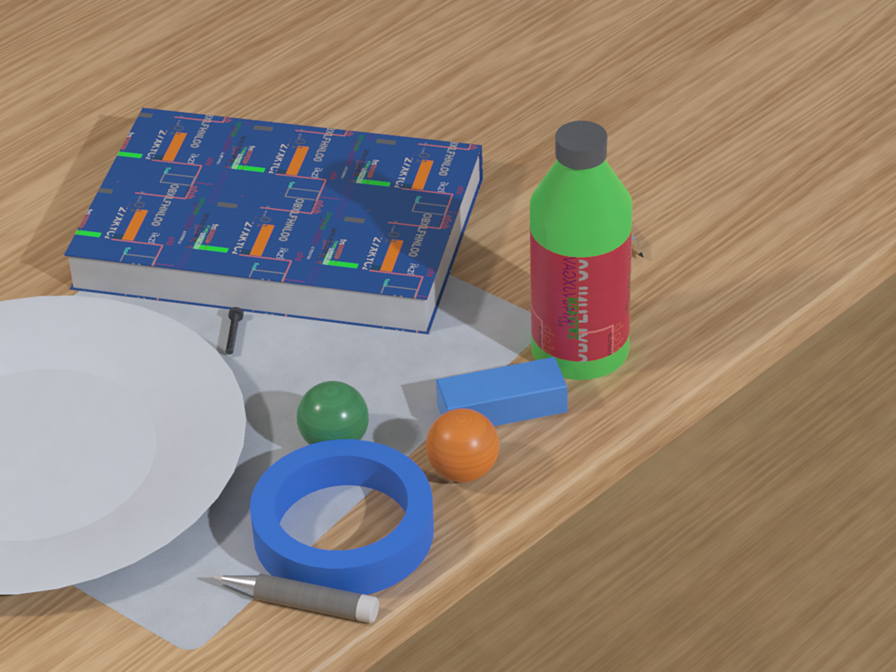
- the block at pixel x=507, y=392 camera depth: 1.49 meters.
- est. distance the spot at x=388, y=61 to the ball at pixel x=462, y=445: 0.44 meters.
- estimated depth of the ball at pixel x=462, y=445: 1.43 meters.
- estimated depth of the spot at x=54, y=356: 1.55 meters.
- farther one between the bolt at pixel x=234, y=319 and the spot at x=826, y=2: The spot at x=826, y=2.
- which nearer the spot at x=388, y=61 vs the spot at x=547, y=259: The spot at x=547, y=259.
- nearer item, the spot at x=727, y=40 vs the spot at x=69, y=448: The spot at x=69, y=448.
